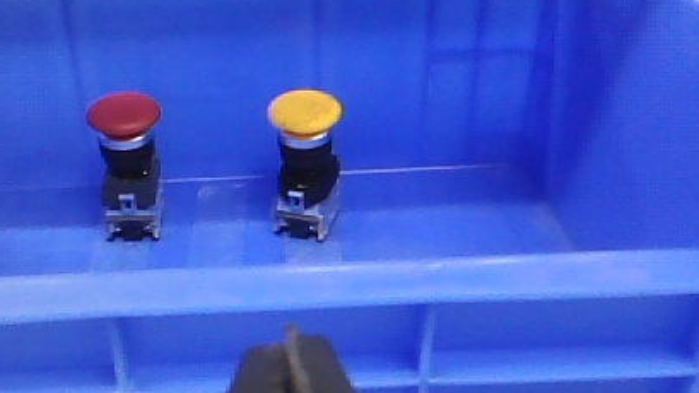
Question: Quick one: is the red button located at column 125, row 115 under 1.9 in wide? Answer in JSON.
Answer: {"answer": true}

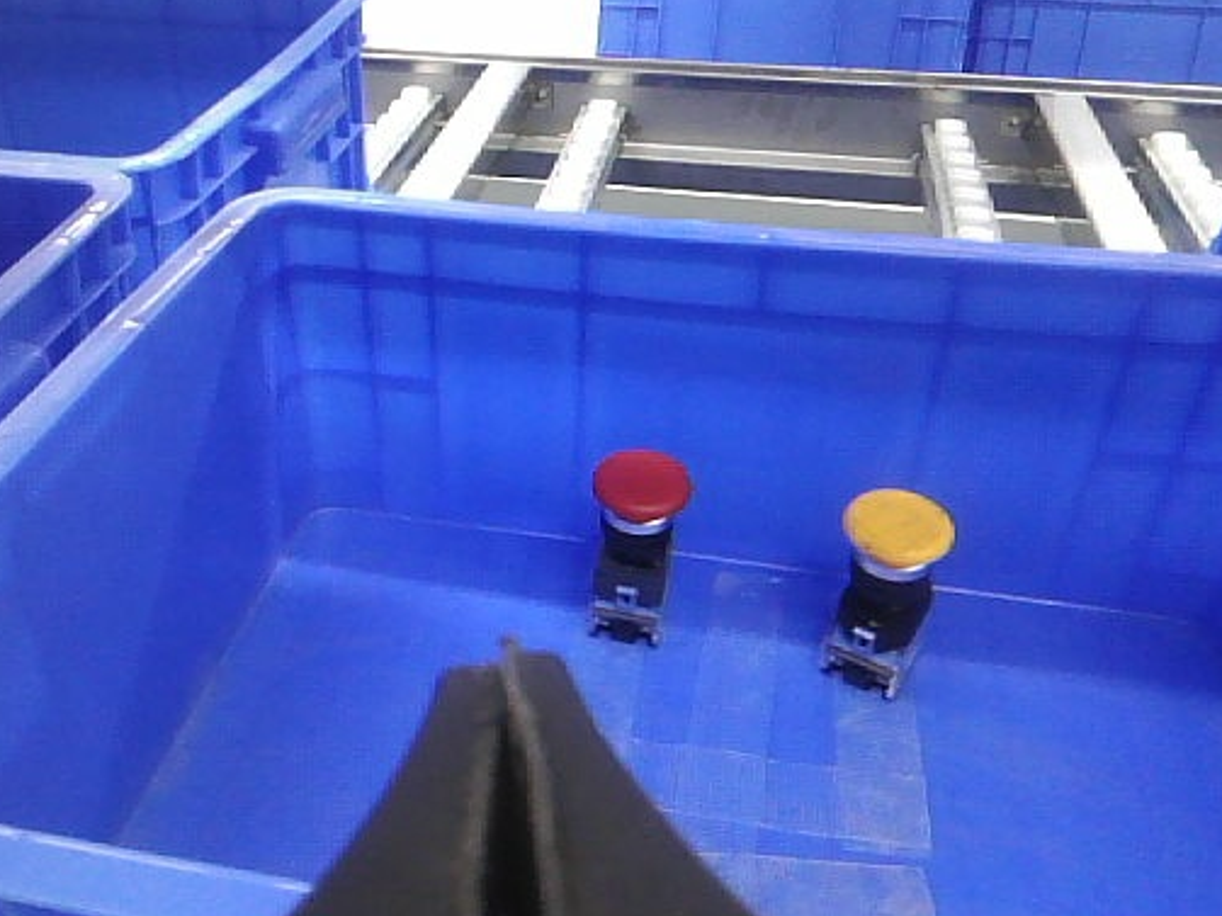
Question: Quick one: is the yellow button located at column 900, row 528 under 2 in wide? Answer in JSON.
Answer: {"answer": true}

